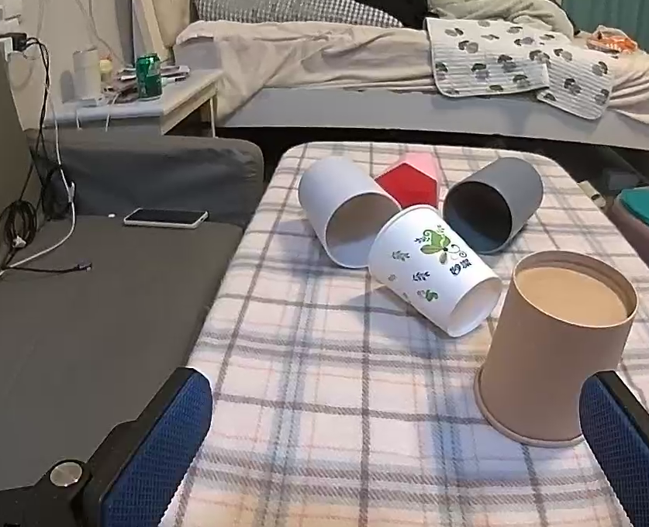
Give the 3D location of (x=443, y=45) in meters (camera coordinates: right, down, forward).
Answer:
(0.381, -0.728, 1.437)

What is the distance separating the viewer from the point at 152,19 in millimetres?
1431

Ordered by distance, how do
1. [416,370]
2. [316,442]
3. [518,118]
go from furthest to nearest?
[518,118]
[416,370]
[316,442]

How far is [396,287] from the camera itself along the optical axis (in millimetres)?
344

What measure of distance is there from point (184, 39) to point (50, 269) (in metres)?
1.074

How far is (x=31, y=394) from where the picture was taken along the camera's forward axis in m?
0.531

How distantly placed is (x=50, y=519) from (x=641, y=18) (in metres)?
3.717

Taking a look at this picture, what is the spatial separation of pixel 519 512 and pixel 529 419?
5.5 cm

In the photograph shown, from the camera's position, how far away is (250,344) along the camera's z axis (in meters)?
0.331

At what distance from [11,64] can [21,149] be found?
0.295 metres

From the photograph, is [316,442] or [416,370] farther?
[416,370]

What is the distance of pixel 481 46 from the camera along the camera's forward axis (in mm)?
1431

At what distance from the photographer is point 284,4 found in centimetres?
157.0

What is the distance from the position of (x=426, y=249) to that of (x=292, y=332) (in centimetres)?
11.2

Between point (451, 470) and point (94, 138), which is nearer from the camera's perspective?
point (451, 470)

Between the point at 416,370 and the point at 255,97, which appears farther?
the point at 255,97

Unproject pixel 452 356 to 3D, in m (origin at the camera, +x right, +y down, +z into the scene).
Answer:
(0.086, 0.065, 0.315)

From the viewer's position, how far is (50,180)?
2.986 ft

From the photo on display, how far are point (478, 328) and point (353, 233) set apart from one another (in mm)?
138

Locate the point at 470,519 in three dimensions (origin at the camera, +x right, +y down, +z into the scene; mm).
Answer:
(69, 132, 210)

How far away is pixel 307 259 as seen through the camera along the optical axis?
0.424m

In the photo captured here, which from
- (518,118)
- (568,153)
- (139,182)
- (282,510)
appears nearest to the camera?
(282,510)

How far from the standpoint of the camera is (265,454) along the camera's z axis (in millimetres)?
253
